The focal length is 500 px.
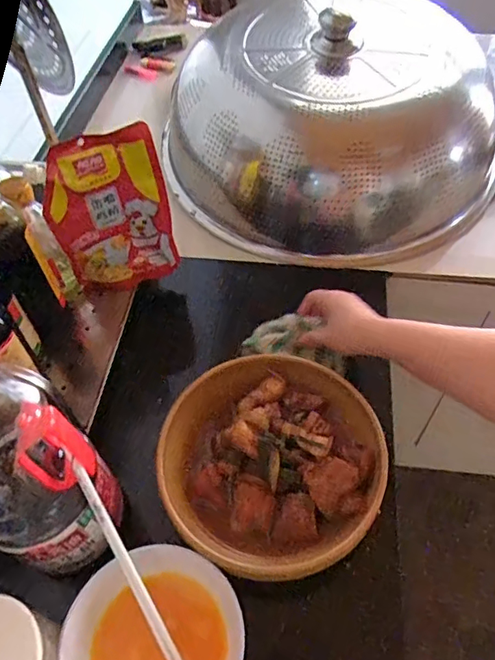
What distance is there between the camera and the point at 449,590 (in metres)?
1.30

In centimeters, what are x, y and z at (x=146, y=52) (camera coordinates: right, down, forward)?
(-22.3, -61.4, 112.4)

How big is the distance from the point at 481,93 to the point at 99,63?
0.81 meters

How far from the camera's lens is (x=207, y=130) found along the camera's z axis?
72.8 cm

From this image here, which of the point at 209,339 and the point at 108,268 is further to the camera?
the point at 209,339

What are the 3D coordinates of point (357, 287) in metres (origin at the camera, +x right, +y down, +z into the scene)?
(0.168, -0.064, 0.763)

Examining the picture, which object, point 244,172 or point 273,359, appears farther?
point 244,172

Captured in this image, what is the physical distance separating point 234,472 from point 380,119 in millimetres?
515

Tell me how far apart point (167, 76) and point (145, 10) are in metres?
0.51

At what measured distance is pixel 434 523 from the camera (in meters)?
1.35

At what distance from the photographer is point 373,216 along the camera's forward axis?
0.70m

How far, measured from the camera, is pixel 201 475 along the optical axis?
0.51 m

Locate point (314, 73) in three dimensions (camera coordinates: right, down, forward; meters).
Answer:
(0.096, -0.365, 0.718)

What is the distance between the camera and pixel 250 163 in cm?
73.2

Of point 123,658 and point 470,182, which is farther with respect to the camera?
point 470,182

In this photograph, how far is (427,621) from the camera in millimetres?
1289

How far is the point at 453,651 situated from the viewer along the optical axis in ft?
4.11

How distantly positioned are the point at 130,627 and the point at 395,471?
1073 mm

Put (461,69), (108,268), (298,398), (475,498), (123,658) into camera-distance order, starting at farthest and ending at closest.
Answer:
(475,498), (461,69), (108,268), (298,398), (123,658)

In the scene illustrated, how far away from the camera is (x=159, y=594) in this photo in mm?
462

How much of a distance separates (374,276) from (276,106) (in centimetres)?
28.3

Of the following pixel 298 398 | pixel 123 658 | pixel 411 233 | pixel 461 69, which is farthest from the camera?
pixel 461 69

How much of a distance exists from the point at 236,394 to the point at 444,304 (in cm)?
39.4
